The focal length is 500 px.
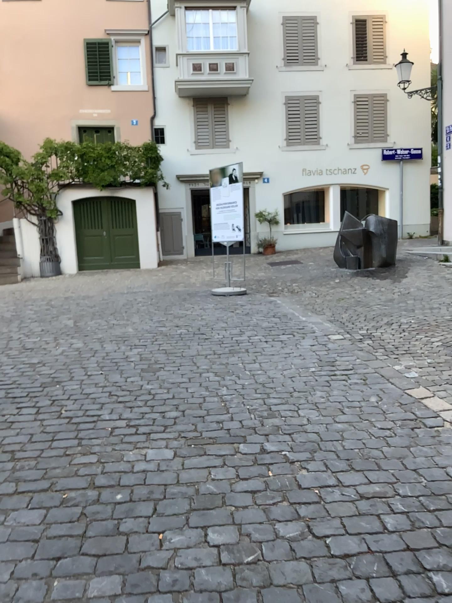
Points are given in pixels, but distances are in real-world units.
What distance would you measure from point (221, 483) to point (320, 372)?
6.23ft

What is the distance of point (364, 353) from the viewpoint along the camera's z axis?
467cm

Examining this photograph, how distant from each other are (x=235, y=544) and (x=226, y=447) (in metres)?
0.86

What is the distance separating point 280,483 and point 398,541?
623 millimetres

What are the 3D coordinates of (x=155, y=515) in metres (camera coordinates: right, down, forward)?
(-0.31, 0.97, 2.22)

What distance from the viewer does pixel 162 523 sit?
2164 millimetres

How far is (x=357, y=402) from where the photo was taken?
11.4 ft

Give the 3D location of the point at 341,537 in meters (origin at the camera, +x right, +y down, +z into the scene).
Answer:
(0.47, 0.98, 2.05)

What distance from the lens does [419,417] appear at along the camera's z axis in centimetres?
319

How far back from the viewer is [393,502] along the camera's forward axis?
7.52 ft

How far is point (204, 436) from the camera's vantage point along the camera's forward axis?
3.03 metres

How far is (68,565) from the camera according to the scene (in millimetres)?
1911

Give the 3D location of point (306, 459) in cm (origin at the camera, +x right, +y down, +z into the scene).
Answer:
(43, 88, 269)

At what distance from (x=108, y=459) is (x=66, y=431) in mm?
533

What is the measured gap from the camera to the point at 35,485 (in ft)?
8.23

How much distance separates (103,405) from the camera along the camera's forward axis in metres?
3.59
